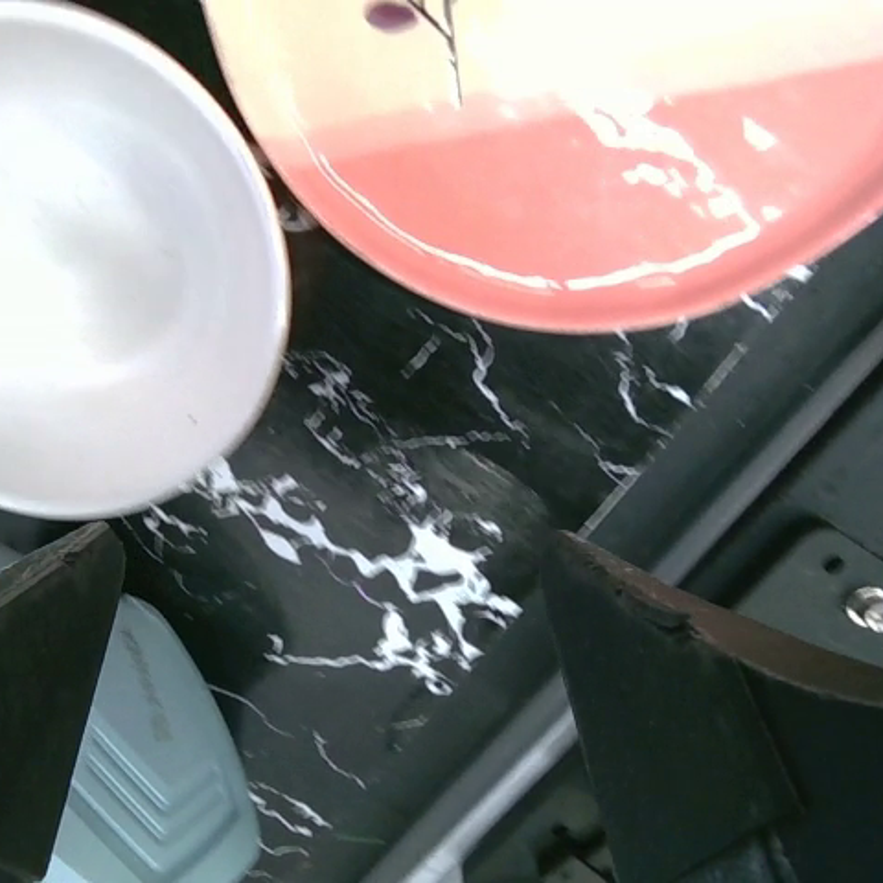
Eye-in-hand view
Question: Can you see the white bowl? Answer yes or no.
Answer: yes

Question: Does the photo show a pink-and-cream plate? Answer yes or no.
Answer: yes

